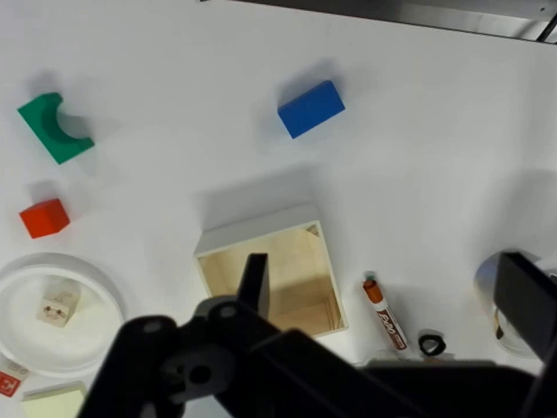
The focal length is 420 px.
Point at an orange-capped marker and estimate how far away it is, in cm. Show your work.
Location: (385, 316)
Edge pixels: (365, 273), (402, 351)
Size in pixels = √((402 - 365)² + (351 - 273)²) = 86 px
True size ≈ 11.4 cm
Depth = focal length × true size / size in pixels = 420 × 11.4 / 86 = 55.7 cm
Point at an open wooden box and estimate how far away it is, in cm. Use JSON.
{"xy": [255, 231], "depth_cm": 46.5}
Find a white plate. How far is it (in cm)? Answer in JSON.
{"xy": [3, 314], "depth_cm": 50.4}
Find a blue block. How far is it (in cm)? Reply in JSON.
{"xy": [311, 108], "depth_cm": 41.7}
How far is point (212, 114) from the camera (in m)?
0.437
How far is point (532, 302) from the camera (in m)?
0.134
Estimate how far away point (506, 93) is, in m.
0.444
